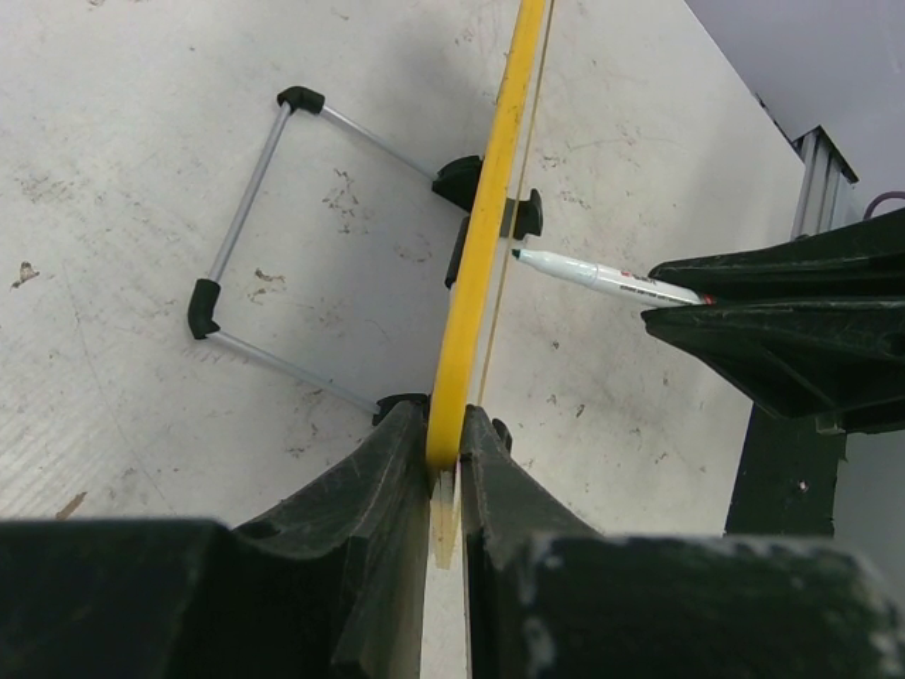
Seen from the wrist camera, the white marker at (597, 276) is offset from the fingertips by 5 cm to the right.
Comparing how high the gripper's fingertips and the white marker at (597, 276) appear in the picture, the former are lower.
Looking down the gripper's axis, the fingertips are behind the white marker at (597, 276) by 8 cm.
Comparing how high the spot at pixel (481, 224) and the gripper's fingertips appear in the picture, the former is higher.
